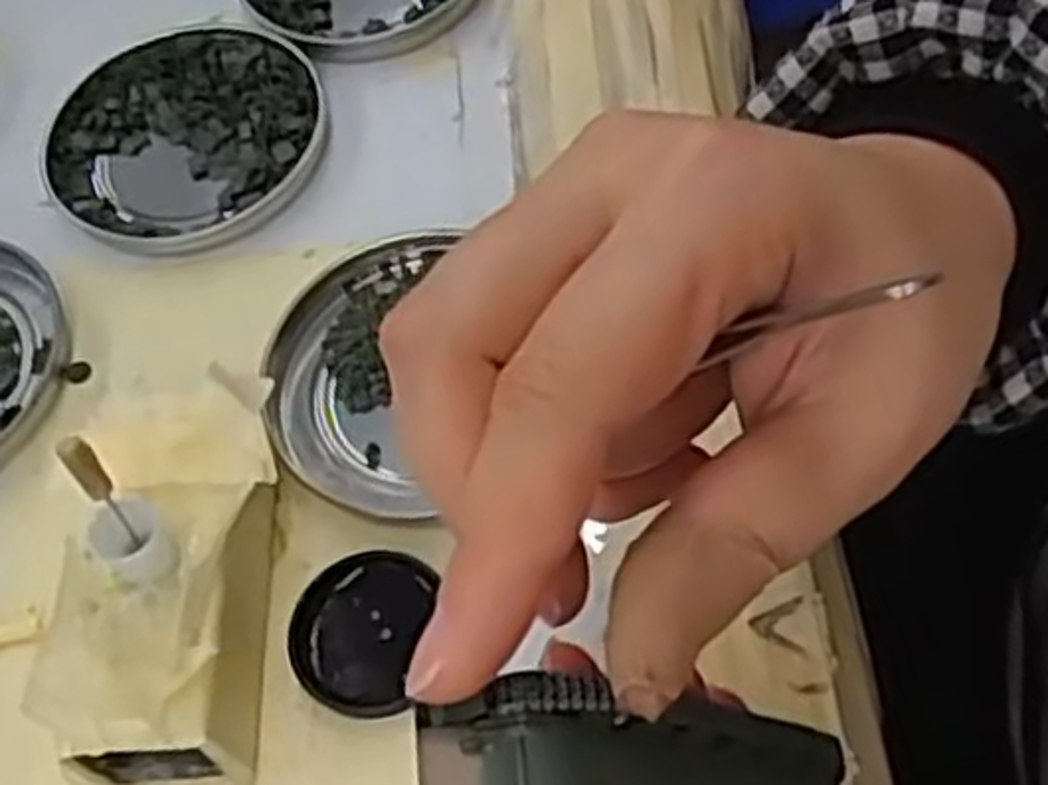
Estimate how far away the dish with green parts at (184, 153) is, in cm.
36.9
